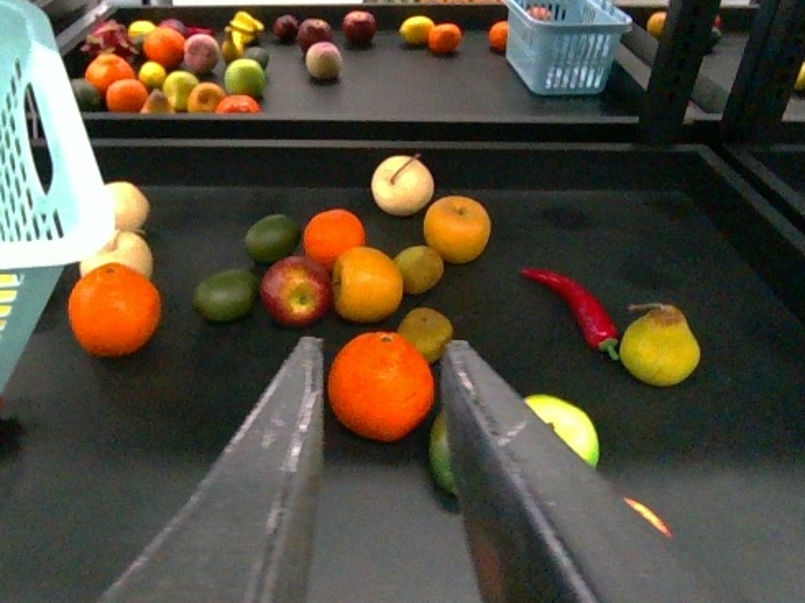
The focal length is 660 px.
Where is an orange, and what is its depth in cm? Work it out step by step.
Location: (381, 409)
Edges: (344, 345), (414, 428)
Apparent size = sqrt((414 - 344)^2 + (428 - 345)^2) = 109 px
Physical size ≈ 9.6 cm
Depth = focal length * physical size / apparent size = 660 * 9.6 / 109 = 58.1 cm
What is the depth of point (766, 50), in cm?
95.7
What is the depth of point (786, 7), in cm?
91.0
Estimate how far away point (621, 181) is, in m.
1.001
